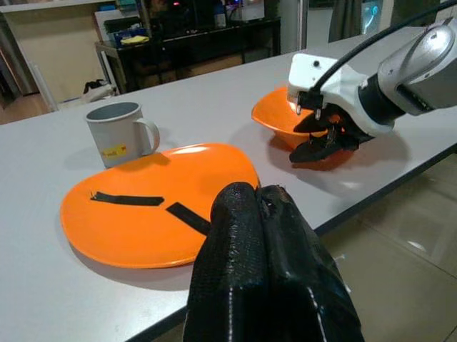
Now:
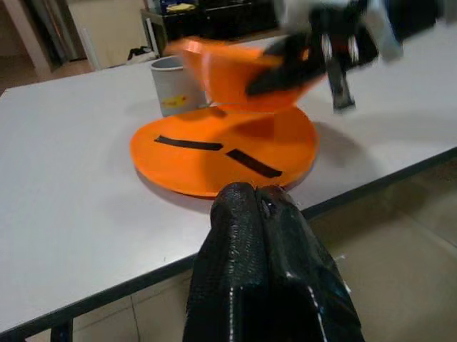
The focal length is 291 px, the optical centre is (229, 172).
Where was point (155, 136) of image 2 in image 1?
[91, 193]
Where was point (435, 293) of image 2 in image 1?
[405, 306]
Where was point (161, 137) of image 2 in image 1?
[98, 194]
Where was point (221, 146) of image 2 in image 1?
[162, 200]
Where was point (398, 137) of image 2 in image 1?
[339, 174]
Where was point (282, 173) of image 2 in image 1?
hidden
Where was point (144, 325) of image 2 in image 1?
out of view
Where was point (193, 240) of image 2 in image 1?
[124, 322]
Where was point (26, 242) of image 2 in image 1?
out of view
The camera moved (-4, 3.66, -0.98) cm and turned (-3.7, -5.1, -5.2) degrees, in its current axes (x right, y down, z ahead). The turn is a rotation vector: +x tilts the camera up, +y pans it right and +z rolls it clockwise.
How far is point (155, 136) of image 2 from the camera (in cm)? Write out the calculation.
In image 1: (91, 193)
Lens distortion: small
Without the rotation = (91, 193) rotated by (3.7, 5.1, 5.2) degrees = (121, 163)
Disparity in x = 121 - 155 = -34 px
Pixels from centre = 121 - 229 = -108 px
Depth = (focal length * move right - pixels from centre * move ahead) / disparity = (291 * (-4) - (-108) * (-0.98)) / (-34) = (-1164 - 105.84) / (-34) = -1269.84 / (-34) = 37.3 cm
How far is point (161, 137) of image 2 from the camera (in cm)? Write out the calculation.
In image 1: (98, 194)
Lens distortion: small
Without the rotation = (98, 194) rotated by (3.7, 5.1, 5.2) degrees = (128, 164)
Disparity in x = 128 - 161 = -33 px
Pixels from centre = 128 - 229 = -101 px
Depth = (focal length * move right - pixels from centre * move ahead) / disparity = (291 * (-4) - (-101) * (-0.98)) / (-33) = (-1164 - 98.98) / (-33) = -1262.98 / (-33) = 38.3 cm
